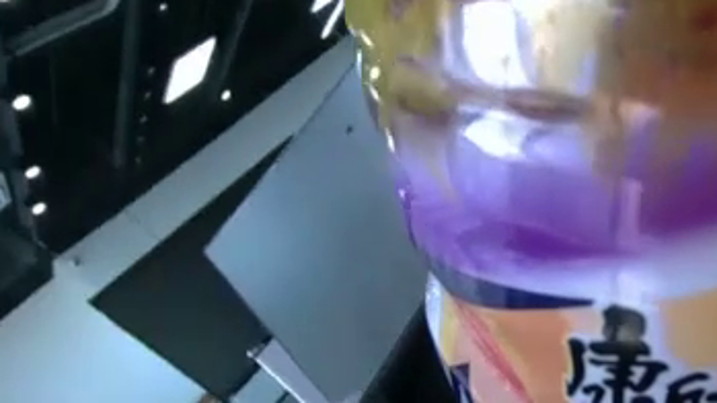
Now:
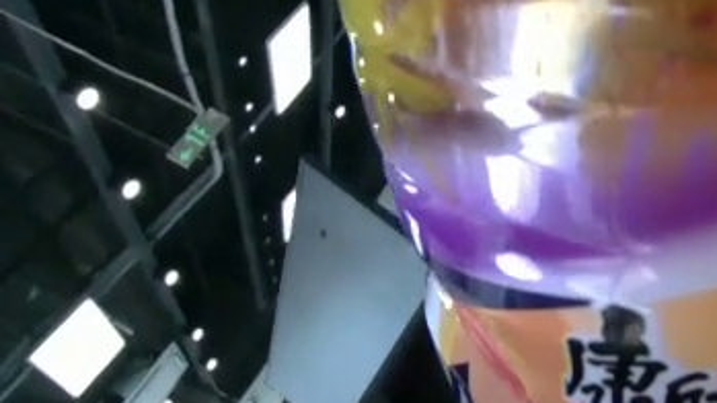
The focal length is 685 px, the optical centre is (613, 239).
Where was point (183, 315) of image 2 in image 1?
[22, 147]
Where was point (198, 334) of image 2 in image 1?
[33, 171]
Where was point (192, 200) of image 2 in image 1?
[71, 26]
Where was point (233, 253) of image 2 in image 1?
[101, 98]
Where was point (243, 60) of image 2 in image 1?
out of view
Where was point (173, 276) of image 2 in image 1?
[24, 101]
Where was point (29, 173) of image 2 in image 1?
out of view
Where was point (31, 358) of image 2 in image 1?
out of view
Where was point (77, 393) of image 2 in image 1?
out of view
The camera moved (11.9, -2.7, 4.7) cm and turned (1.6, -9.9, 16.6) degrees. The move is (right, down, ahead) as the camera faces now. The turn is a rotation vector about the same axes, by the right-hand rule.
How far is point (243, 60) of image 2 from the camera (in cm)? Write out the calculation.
Same point in image 1: out of view, so can't triangulate
Depth by eye ≈ 431.6 cm
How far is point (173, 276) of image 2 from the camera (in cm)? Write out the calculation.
Same point in image 1: (24, 101)
Lens distortion: small
Without the rotation = (24, 101) rotated by (-1.6, 9.9, -16.6) degrees = (195, 273)
Parallax in x = 195 - 173 = 22 px
Pixels from centre = 195 - 613 = -418 px
Depth = (focal length * move right - pixels from centre * move ahead) / parallax = (685 * 11.9 - (-418) * 4.7) / 22 = (8151.5 - (-1964.6)) / 22 = 10116.1 / 22 = 459.8 cm
